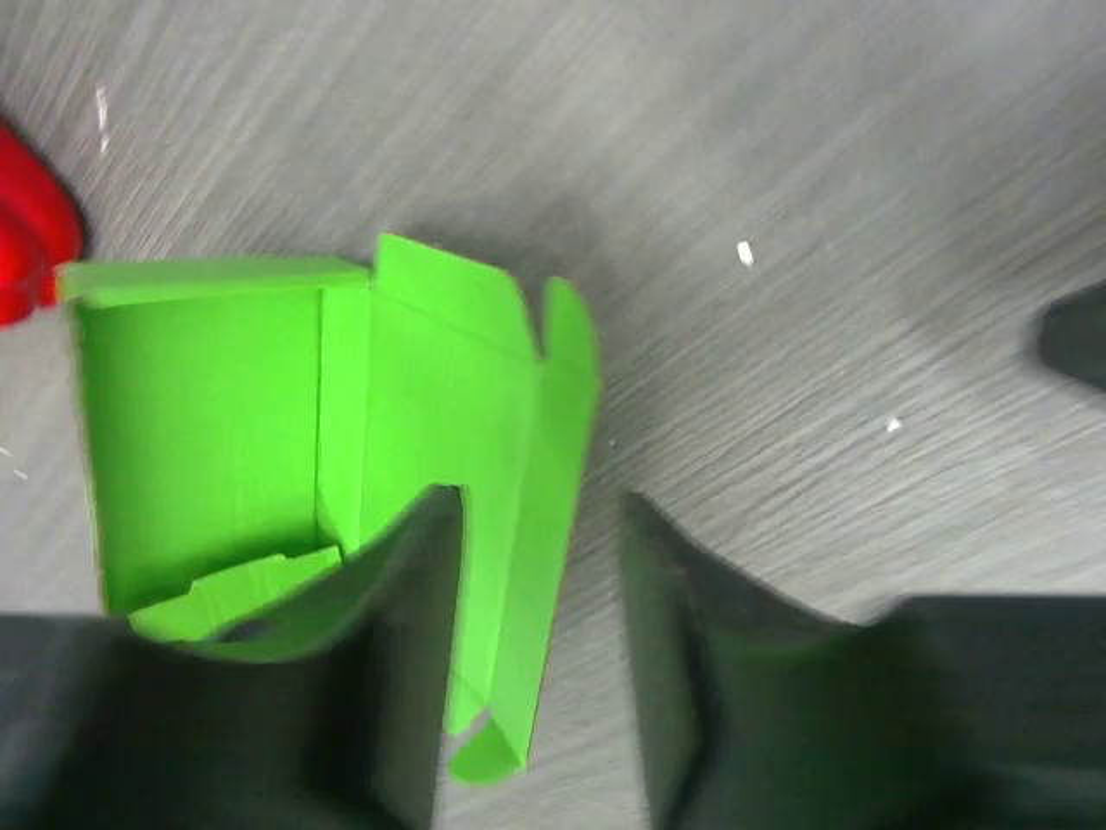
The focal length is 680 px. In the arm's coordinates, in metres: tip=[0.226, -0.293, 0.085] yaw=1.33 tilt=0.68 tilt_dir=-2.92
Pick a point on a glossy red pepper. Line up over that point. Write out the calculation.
Glossy red pepper: at (40, 220)
Where the gripper would land: (619, 418)
Error right in the image ≈ -0.216 m
Error up in the image ≈ 0.061 m
Image right, in the arm's axes = (cos(yaw), sin(yaw)) = (cos(1.33), sin(1.33)) = (0.238, 0.971)
Image up, in the arm's axes = (-sin(yaw), cos(yaw)) = (-0.971, 0.238)
Move = error right × image right + error up × image up = -0.216 × (0.238, 0.971) + 0.061 × (-0.971, 0.238) = (-0.111, -0.195) m
New position = tip + move = (0.226, -0.293) + (-0.111, -0.195) = (0.115, -0.488) m
Distance to move = √((-0.111)² + (-0.195)²) = 0.224 m
Lined up before the move (within 0.02 m)? 0.224 ≥ 0.02, so no
